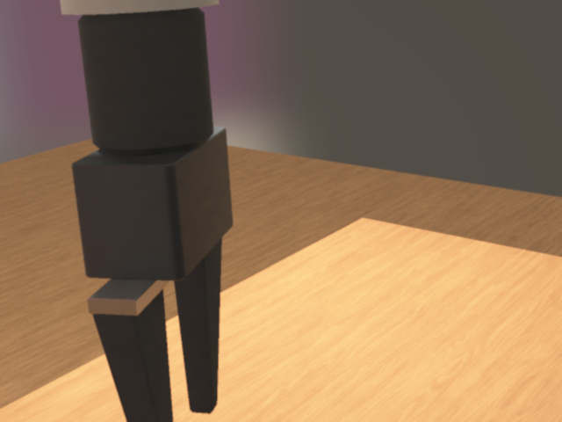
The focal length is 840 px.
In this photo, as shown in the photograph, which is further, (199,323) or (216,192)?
(199,323)

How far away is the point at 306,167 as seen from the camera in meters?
5.266

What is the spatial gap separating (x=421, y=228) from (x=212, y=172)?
3881 millimetres

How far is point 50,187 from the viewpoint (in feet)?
16.617

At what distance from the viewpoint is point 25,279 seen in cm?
371.8

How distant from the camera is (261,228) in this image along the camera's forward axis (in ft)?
13.878

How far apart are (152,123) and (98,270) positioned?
0.184 feet

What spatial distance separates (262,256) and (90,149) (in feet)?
8.266

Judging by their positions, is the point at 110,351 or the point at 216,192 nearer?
the point at 110,351

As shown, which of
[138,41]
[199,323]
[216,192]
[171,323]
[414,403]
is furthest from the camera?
[171,323]

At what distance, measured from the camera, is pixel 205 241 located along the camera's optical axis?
0.319 meters

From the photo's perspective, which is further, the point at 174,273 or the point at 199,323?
the point at 199,323

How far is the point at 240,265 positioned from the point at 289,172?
150.1 cm

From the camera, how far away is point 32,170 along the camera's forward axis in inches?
215.19

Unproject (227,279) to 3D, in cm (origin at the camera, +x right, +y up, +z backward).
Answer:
(-22.9, -29.4, -362.8)

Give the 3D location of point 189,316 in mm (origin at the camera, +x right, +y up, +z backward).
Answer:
(-40, -46, -363)

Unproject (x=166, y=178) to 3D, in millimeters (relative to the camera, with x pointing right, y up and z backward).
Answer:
(-39, 11, -285)

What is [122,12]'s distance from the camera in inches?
10.93

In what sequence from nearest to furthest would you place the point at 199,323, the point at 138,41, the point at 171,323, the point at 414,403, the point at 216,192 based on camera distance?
the point at 138,41 < the point at 216,192 < the point at 199,323 < the point at 414,403 < the point at 171,323

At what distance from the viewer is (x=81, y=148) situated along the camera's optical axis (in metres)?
5.982

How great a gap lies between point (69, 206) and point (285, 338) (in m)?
3.714

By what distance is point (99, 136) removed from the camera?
0.991 ft

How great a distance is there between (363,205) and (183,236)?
4.242 m
